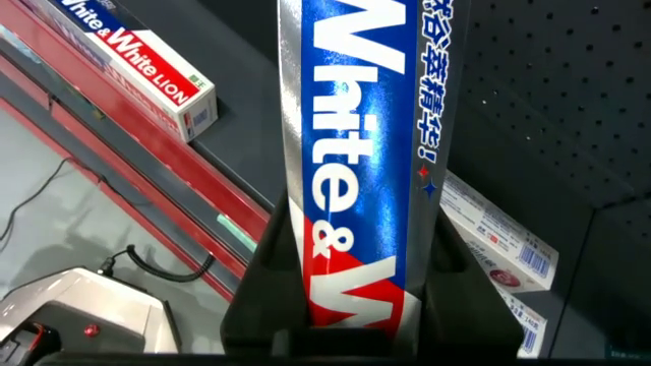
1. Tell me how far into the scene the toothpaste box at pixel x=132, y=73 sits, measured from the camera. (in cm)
about 27.7 cm
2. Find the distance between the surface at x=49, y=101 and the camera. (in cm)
about 73.0 cm
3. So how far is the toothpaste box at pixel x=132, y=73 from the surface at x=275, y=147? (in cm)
about 13.6 cm
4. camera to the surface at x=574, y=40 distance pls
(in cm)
about 34.1 cm
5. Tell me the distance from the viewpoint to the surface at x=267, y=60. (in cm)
about 38.4 cm
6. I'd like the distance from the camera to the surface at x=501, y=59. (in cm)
about 39.0 cm
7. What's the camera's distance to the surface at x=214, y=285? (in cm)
about 100.1 cm
